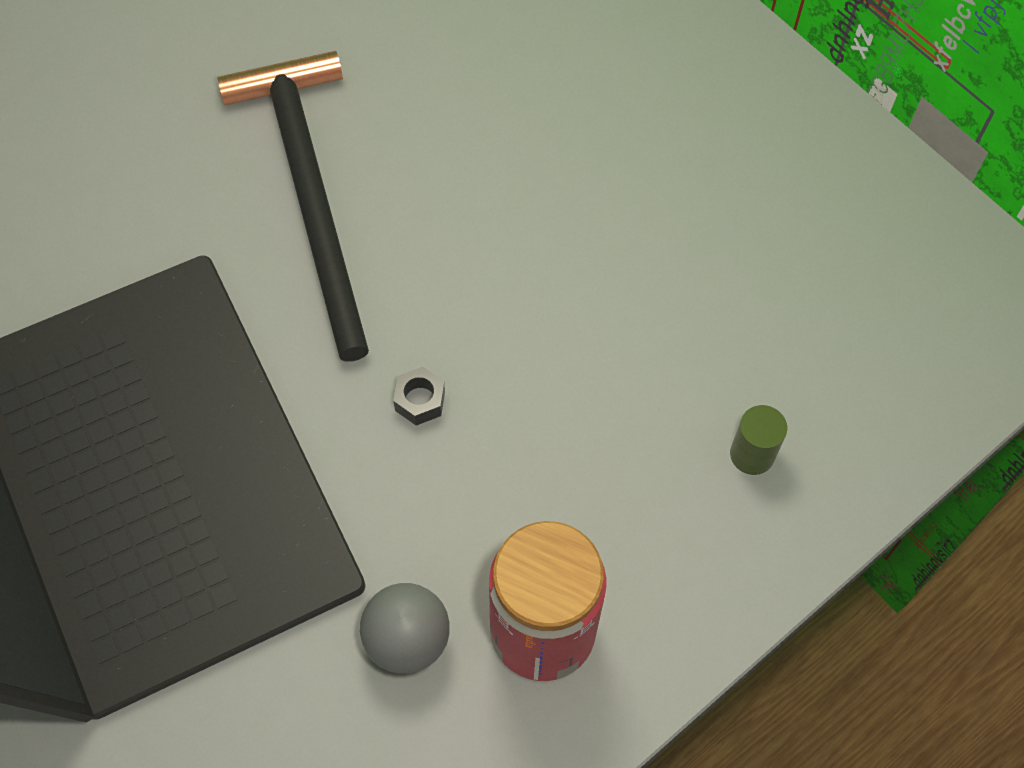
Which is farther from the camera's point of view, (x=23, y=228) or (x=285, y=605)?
(x=23, y=228)

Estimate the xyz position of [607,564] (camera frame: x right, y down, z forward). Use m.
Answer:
(0.075, 0.141, 1.113)

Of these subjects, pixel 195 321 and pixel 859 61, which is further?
pixel 859 61

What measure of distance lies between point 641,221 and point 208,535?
459mm

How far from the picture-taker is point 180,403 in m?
1.156

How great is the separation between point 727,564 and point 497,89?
1.613ft

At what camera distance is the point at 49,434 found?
114.3cm

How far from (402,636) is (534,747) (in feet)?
0.435

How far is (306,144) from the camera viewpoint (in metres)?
1.253

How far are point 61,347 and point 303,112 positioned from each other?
300 millimetres

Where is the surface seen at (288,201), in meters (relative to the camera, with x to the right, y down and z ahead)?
(-0.197, -0.161, 1.255)

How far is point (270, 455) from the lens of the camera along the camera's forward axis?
3.731 feet

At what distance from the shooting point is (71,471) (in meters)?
1.129

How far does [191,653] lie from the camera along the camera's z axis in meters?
1.068

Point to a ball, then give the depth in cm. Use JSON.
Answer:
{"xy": [404, 628], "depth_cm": 102.2}

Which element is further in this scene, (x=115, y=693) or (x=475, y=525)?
(x=475, y=525)

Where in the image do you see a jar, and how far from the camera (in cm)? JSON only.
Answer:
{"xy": [545, 600], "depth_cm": 95.0}

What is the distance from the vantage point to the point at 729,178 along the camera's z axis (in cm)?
126.8

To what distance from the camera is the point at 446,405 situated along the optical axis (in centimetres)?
117.0
